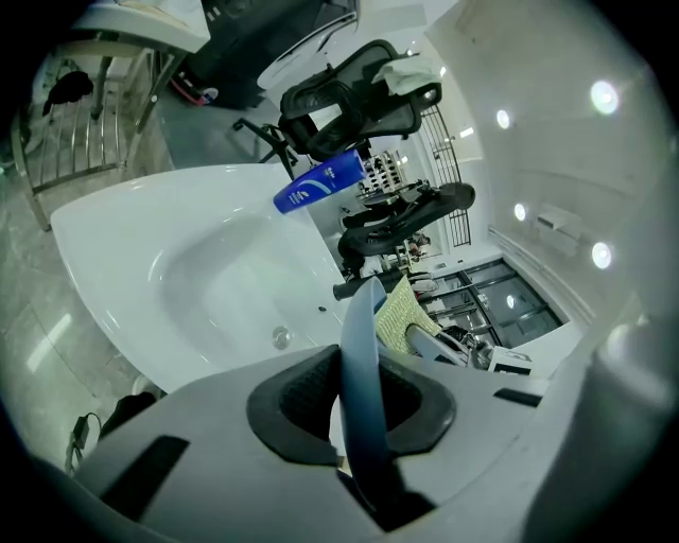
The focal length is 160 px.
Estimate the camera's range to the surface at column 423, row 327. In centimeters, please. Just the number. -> 23.3
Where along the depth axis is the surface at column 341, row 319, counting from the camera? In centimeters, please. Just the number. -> 42.4
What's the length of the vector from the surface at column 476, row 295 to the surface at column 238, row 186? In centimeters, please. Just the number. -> 578.2
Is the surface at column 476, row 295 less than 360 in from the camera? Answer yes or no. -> Yes
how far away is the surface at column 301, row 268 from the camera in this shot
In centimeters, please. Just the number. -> 33.5
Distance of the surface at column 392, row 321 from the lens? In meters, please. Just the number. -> 0.223
